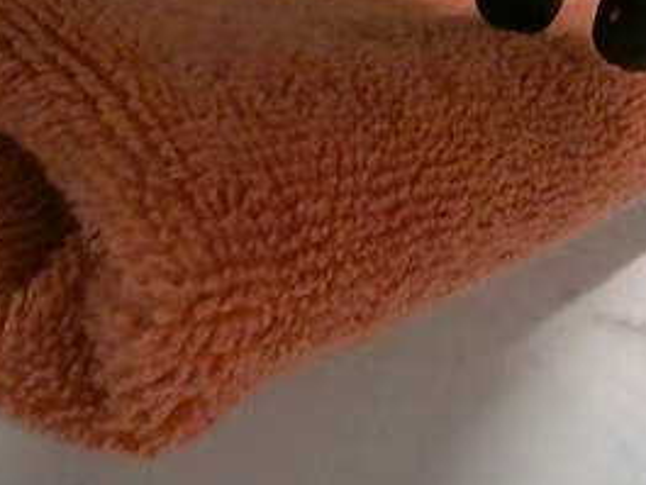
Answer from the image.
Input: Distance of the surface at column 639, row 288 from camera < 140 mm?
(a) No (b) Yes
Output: a
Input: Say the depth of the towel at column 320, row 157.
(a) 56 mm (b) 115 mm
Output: b
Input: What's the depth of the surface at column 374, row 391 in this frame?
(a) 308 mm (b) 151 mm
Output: b
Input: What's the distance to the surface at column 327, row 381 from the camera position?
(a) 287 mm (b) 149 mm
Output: b
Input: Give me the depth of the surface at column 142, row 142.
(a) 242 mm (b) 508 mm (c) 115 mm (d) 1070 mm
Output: c
